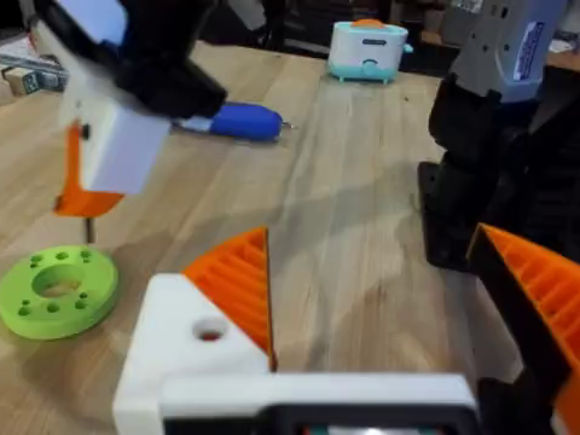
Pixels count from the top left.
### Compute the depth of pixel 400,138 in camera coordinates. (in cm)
66.2 centimetres.

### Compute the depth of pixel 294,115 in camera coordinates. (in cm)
68.5 centimetres.

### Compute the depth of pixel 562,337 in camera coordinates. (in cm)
12.9 centimetres.

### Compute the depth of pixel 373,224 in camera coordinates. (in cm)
48.1 centimetres.

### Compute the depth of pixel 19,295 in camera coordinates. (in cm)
32.2 centimetres.

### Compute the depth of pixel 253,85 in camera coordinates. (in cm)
76.8 centimetres.

